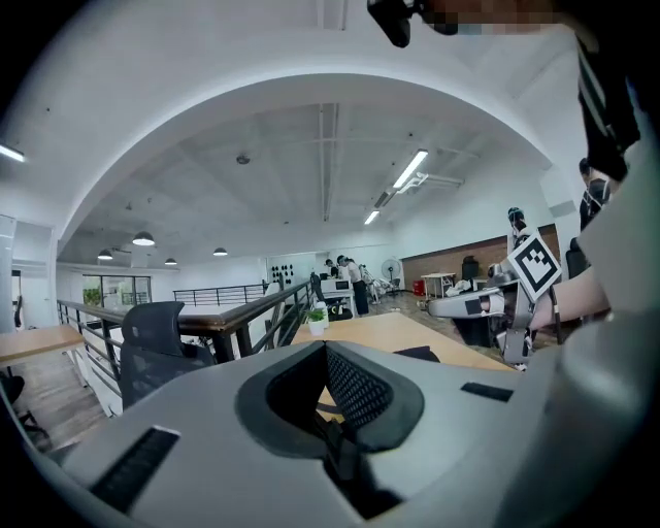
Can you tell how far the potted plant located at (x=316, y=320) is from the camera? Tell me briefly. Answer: Its depth is about 98 centimeters.
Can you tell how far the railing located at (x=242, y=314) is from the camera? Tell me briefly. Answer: Its depth is about 63 centimeters.
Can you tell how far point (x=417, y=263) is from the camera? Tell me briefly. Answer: Its depth is about 532 centimeters.
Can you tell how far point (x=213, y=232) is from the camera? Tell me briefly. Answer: Its depth is about 541 centimeters.
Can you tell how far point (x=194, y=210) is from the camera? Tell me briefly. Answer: Its depth is about 399 centimeters.
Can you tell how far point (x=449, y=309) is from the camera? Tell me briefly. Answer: Its depth is about 19 centimeters.
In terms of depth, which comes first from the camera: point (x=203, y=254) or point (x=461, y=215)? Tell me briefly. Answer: Point (x=461, y=215) sits closer.
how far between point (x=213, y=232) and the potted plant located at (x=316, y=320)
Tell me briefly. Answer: Looks like 658 centimeters.
